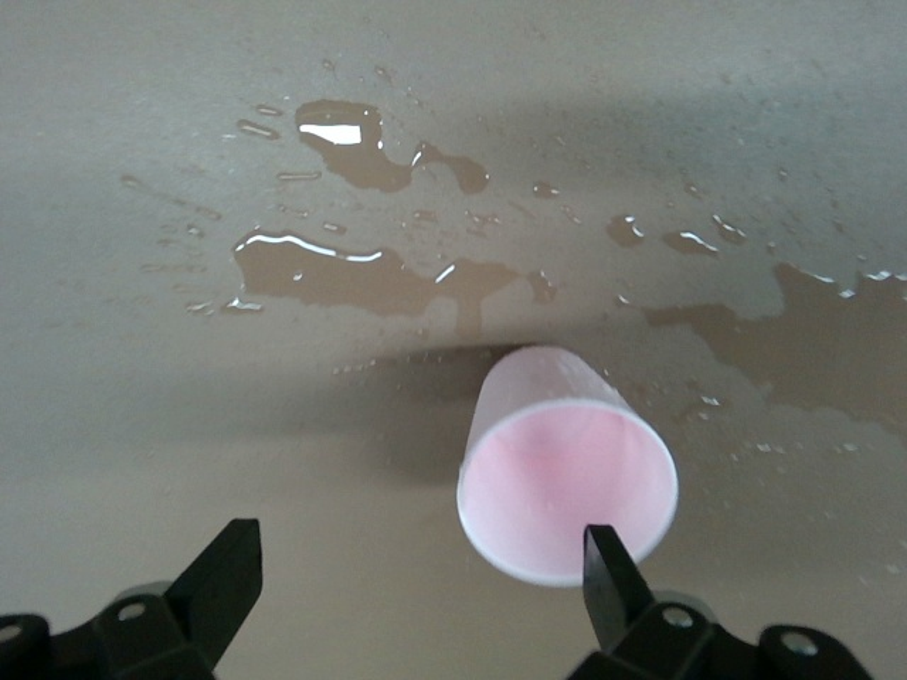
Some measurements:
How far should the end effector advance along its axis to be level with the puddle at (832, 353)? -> Approx. 107 millimetres.
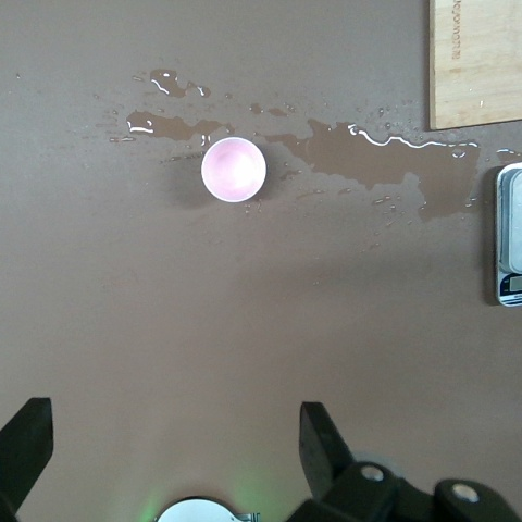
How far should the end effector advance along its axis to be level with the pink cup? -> Approx. 380 millimetres.
